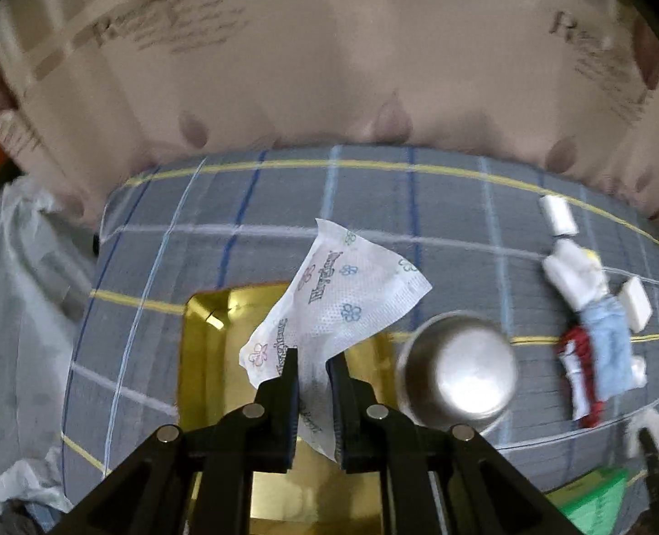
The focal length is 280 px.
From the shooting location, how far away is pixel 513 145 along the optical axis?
1.030 ft

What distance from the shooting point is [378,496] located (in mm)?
181

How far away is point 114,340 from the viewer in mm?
261

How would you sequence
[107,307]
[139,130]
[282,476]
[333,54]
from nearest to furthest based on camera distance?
1. [282,476]
2. [333,54]
3. [107,307]
4. [139,130]

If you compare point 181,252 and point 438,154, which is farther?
point 438,154

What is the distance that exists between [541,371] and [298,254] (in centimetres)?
29.8

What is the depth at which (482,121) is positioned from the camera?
293 mm

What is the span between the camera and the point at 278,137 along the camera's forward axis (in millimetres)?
365

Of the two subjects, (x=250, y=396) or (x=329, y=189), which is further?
(x=329, y=189)

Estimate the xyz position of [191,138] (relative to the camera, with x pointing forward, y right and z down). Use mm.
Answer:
(365, -212, -205)

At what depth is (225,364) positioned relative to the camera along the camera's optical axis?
24.5 cm

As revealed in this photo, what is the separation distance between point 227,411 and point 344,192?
276mm

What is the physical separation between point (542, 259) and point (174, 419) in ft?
1.511

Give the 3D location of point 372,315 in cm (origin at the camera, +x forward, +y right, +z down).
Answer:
(9.9, 1.5, 1.7)

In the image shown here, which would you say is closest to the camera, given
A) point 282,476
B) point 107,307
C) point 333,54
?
point 282,476

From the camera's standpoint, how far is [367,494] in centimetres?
18.3

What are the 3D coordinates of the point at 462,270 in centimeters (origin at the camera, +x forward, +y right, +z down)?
(27.8, 14.4, 0.2)

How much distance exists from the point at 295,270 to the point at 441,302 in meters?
0.153

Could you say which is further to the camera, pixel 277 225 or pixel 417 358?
pixel 277 225

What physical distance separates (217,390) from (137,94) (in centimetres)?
41.5

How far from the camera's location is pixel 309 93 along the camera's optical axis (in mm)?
298

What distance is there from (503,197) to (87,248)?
0.979 metres

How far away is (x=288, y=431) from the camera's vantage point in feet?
0.210
